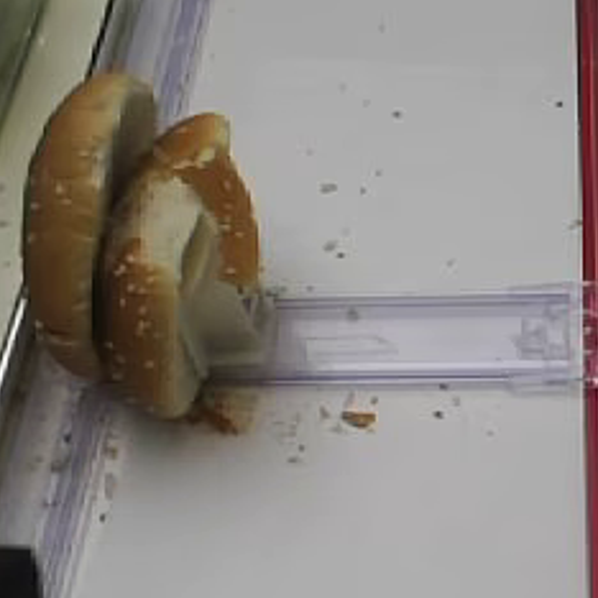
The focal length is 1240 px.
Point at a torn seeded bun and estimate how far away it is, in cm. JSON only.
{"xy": [103, 129], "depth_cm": 35.3}
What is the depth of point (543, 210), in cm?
44.5
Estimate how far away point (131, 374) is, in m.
0.357
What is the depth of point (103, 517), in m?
0.382
